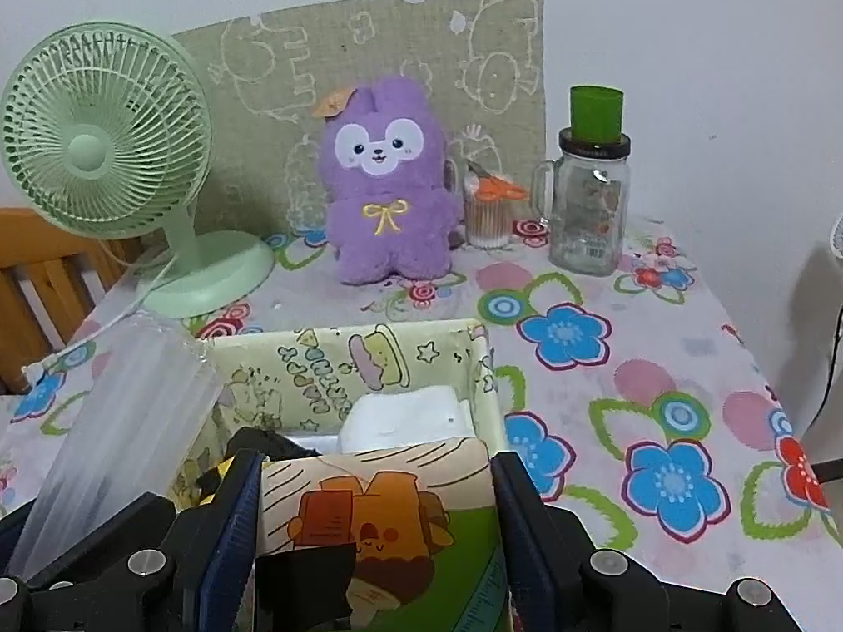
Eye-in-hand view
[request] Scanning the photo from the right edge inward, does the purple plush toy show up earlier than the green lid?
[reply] no
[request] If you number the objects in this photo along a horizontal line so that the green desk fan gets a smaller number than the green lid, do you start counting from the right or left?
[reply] left
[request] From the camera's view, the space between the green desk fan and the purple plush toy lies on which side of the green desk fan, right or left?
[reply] right
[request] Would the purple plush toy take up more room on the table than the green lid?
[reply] yes
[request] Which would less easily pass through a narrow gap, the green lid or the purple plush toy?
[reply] the purple plush toy
